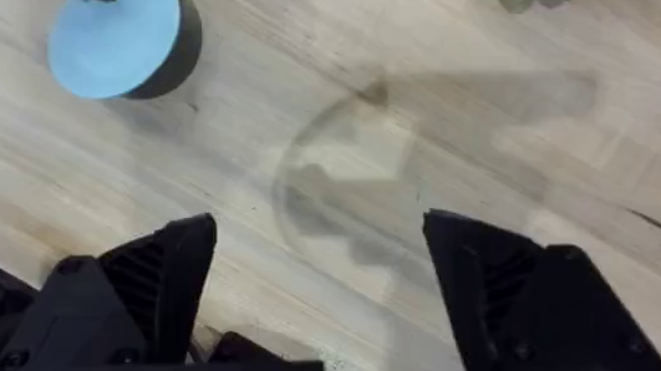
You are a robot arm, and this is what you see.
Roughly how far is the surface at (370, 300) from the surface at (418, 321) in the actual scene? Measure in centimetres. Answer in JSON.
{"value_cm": 4.7}
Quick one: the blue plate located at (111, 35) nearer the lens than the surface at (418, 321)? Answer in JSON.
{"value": true}
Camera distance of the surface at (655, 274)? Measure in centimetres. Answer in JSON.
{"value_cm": 38.2}
